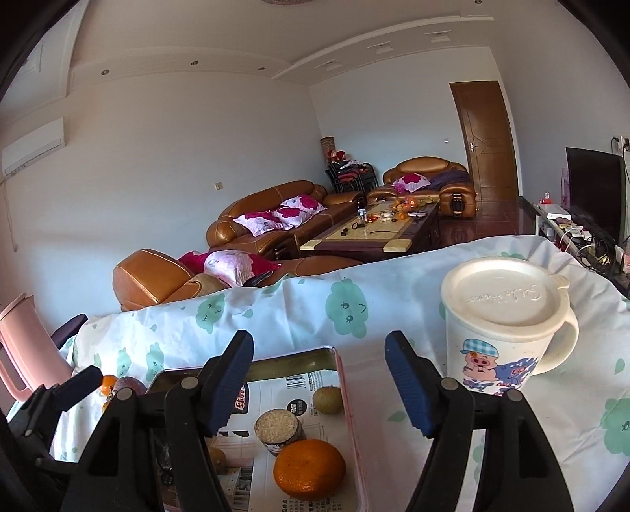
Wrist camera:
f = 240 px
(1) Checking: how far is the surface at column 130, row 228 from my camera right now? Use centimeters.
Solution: ~185.2 cm
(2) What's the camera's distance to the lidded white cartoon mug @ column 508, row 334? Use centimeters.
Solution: ~9.5 cm
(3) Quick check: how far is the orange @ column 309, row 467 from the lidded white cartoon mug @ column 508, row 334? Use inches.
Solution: ~5.4 in
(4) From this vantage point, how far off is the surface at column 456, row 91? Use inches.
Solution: ~106.2 in
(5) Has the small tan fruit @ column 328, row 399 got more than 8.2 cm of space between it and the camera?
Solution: yes
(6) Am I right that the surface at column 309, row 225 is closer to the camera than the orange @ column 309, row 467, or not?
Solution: no
